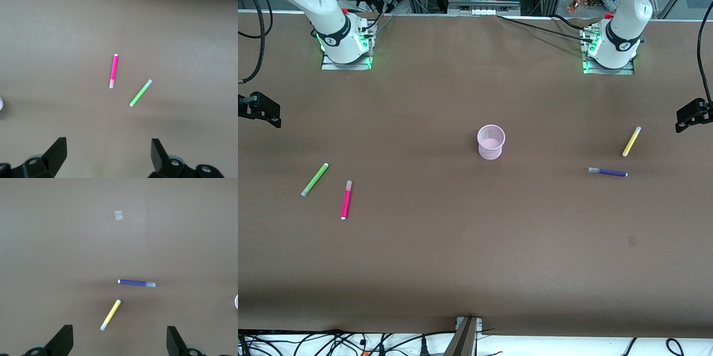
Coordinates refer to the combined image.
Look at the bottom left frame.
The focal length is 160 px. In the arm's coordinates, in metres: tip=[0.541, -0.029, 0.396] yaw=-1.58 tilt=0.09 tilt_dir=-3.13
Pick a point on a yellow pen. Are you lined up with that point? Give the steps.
Yellow pen: pixel (110, 314)
Where the gripper would land: (127, 267)
Gap right in the picture ~ -0.062 m
Gap up in the picture ~ -0.170 m
Picture right, in the arm's axes = (cos(yaw), sin(yaw)) = (cos(-1.58), sin(-1.58)) = (-0.009, -1.000)
Picture up, in the arm's axes = (-sin(yaw), cos(yaw)) = (1.000, -0.009)
Move = gap right * picture right + gap up * picture up = -0.062 * (-0.009, -1.000) + (-0.170) * (1.000, -0.009) = (-0.169, 0.064) m
New position = tip + move = (0.541, -0.029) + (-0.169, 0.064) = (0.372, 0.035) m
Length of the move = sqrt((-0.169)**2 + 0.064**2) = 0.181 m
Lined up (within 0.02 m)? 0.181 >= 0.02, so no
